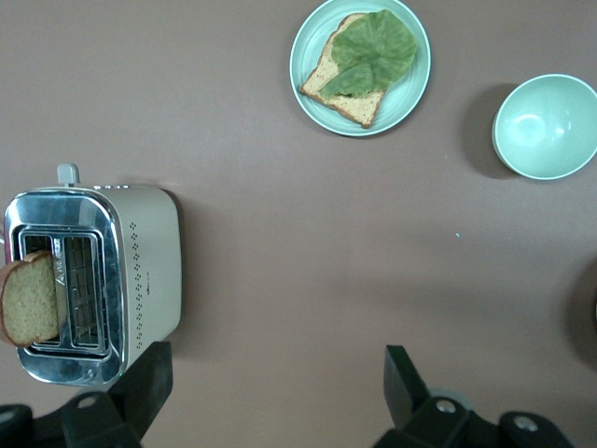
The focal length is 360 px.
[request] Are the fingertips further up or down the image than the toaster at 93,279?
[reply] The fingertips are further down in the image.
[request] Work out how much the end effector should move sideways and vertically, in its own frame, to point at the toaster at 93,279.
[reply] Go 24.2 centimetres left and 2.4 centimetres down.
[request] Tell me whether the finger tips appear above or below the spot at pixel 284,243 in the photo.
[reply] The finger tips appear below the spot at pixel 284,243 in the photo.
